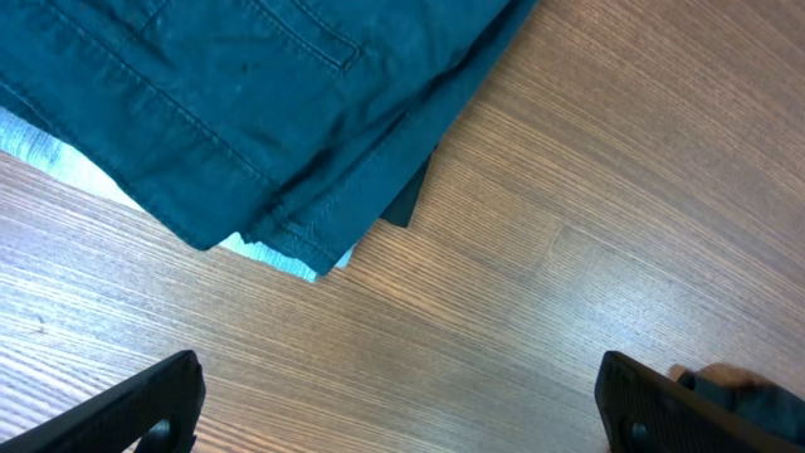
Which way, left or right, should the pale blue garment near (x=45, y=152) be pushed, as seen from the camera, to bring it to the middle of the picture?
right
Drag the pale blue garment near (x=45, y=152) horizontally toward the nearest side edge of the frame. Which of its sides is at the front, right or left?
left
